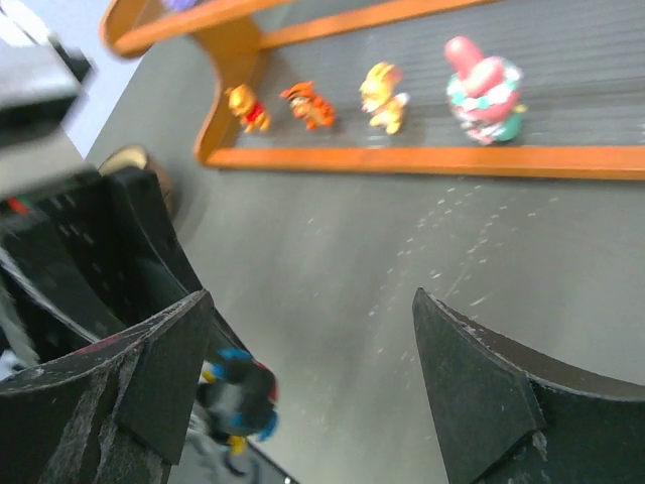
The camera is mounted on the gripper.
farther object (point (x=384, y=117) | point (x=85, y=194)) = point (x=384, y=117)
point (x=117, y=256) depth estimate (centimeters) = 20.6
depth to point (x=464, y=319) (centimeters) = 11.4
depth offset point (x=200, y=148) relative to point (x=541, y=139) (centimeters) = 16.3
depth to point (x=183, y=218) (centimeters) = 47.9
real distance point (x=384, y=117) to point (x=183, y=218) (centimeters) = 27.6
